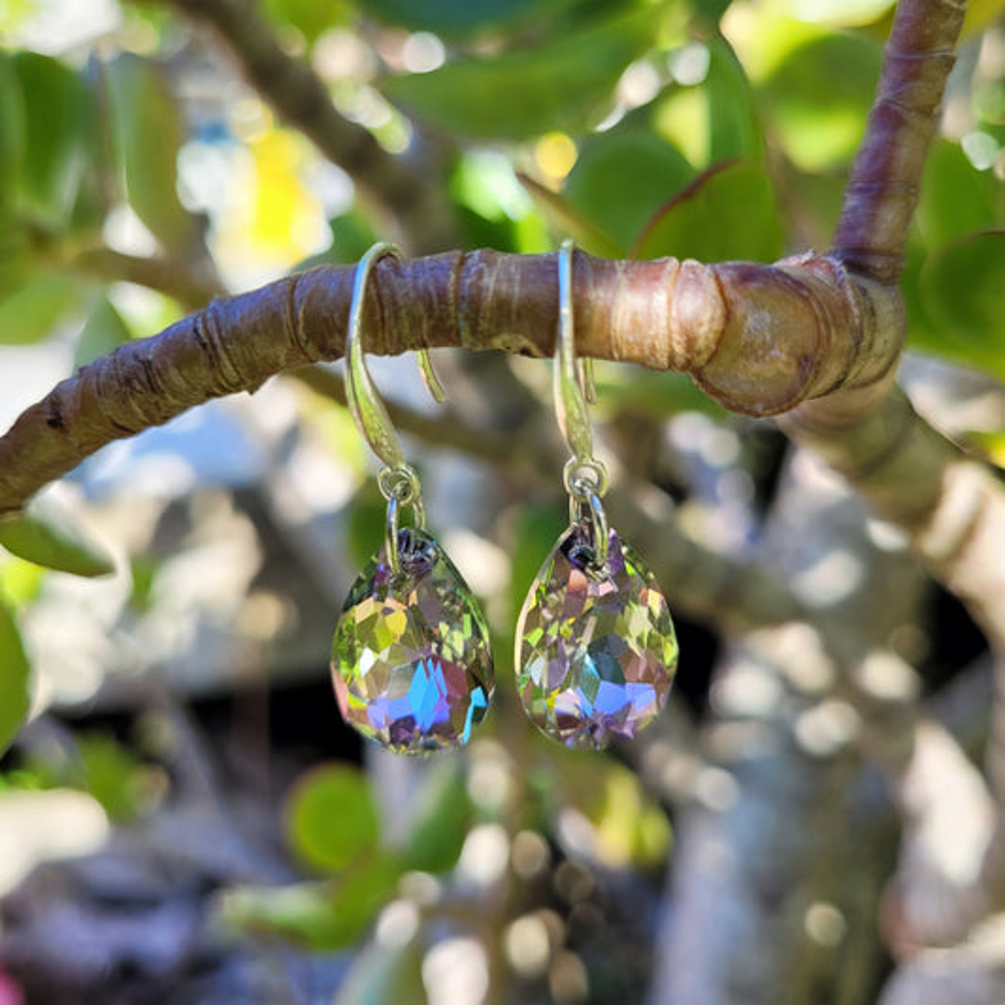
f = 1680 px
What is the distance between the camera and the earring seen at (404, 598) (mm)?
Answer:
166 mm.
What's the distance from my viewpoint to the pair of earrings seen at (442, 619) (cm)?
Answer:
16.7 cm.
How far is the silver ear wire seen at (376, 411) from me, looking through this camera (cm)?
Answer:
15.5 cm.
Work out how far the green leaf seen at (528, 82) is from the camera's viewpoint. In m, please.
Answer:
0.220 m.
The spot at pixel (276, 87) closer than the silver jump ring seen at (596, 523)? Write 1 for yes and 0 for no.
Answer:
0
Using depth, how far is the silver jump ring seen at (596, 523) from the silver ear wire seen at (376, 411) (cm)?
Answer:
2.5 cm.
